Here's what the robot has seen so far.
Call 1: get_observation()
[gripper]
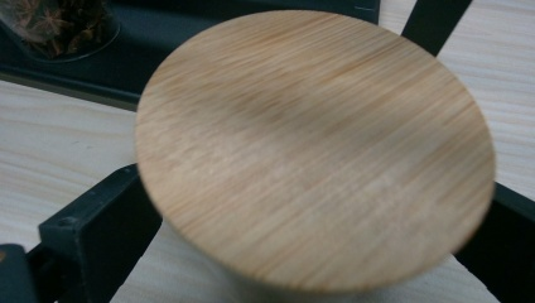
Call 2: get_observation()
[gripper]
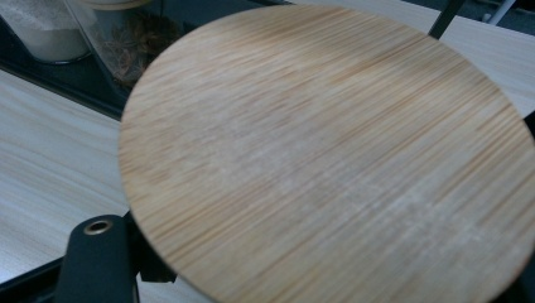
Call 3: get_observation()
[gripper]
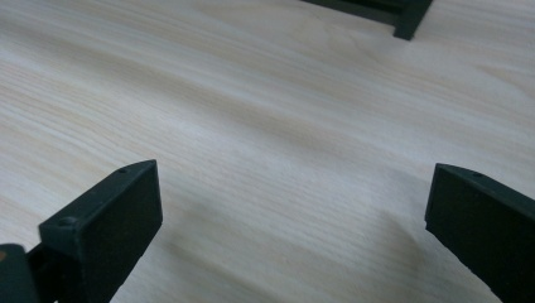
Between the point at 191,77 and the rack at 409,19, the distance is 12 centimetres.
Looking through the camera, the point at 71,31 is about 16 centimetres away.
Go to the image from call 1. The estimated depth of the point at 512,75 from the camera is 19 centimetres.
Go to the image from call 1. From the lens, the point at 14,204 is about 13 centimetres away.
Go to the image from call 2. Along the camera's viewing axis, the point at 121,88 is 20 centimetres out.
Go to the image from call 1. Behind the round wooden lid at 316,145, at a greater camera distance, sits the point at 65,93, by 11 centimetres.
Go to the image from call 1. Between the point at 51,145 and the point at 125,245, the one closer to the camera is the point at 125,245.
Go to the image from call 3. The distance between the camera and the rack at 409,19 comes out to 15 centimetres.
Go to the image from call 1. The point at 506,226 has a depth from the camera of 6 centimetres.
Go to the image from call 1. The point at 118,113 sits 17 centimetres from the camera.
